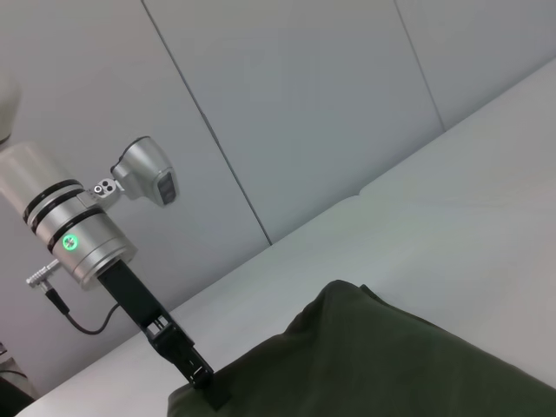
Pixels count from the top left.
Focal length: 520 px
<question>checking depth order, point 414,287 or point 142,15 nearer the camera?</question>
<answer>Point 414,287.</answer>
<question>How far into the scene is point 500,363, counting from the camera?</question>
<answer>35.2 cm.</answer>
<question>For the log: distance between point 116,83 and point 500,363?</question>
<answer>61.5 cm.</answer>
